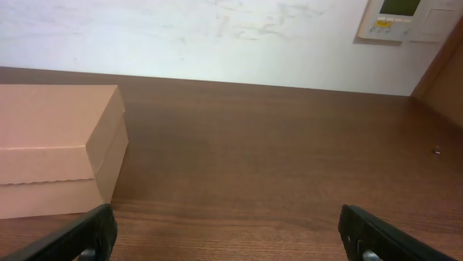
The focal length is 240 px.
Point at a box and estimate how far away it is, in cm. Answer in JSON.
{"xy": [63, 134], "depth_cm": 22.4}
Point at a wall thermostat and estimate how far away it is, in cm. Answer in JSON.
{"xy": [399, 20], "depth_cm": 53.0}
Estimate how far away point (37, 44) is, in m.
0.552
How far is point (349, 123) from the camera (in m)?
0.502
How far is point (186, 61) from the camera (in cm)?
58.8
